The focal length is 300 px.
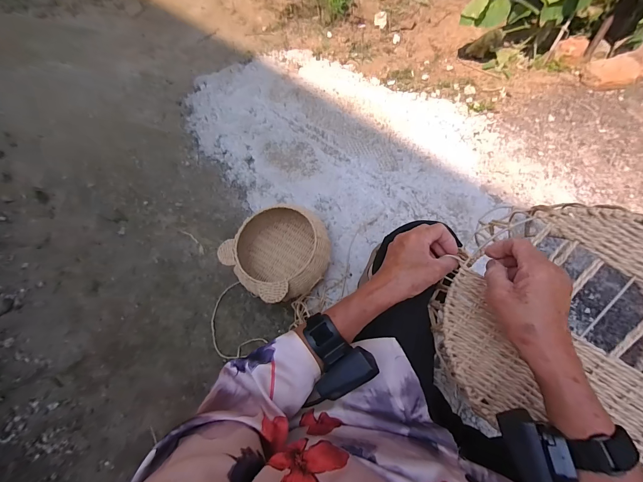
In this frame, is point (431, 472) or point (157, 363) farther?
point (157, 363)

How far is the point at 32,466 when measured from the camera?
2.413 ft

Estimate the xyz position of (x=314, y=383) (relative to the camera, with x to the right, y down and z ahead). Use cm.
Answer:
(-0.8, 16.8, 34.9)

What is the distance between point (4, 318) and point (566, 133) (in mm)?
2137

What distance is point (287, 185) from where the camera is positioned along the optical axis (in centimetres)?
115.5

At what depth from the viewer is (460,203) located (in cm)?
108.2

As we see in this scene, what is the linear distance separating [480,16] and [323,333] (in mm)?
1432

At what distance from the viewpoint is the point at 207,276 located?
1008mm

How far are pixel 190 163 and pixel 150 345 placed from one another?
28.24 inches

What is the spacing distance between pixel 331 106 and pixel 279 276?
847mm

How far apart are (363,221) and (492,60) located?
109.6cm

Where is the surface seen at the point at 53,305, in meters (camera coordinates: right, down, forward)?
(-0.892, 0.216, 0.985)

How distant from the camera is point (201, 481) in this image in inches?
8.36

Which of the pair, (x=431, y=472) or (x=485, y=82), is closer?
(x=431, y=472)

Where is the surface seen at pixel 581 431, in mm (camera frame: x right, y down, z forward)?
(220, 162, 250)

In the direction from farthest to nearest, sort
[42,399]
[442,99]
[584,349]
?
[442,99], [42,399], [584,349]

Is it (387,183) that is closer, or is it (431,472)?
(431,472)

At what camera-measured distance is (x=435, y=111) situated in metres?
1.318

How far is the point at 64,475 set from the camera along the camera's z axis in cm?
73.4

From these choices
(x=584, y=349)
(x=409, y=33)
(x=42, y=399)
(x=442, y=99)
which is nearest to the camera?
(x=584, y=349)

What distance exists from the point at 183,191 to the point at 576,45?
1.908 m

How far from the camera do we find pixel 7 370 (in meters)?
0.856

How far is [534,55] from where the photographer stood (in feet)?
4.627
